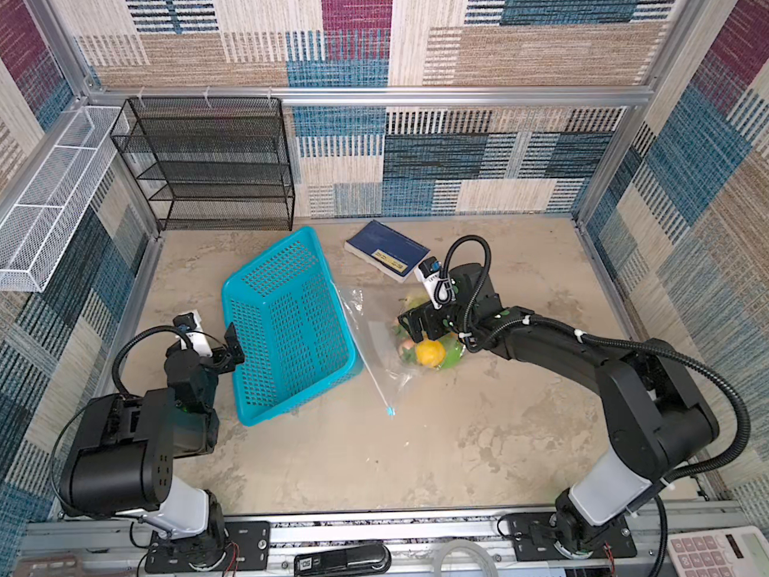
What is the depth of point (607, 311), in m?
1.042
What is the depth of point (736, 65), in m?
0.754
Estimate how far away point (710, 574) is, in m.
0.704
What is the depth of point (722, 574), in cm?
70.1
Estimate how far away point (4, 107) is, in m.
0.737
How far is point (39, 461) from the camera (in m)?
0.811
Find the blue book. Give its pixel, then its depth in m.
(387, 249), 1.145 m
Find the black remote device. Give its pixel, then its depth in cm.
(374, 557), 68.5 cm
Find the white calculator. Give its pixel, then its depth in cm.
(729, 565), 70.8 cm
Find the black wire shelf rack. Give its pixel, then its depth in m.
(200, 164), 1.118 m
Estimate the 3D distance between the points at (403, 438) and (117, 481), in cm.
54.6
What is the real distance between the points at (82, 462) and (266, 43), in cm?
77.4
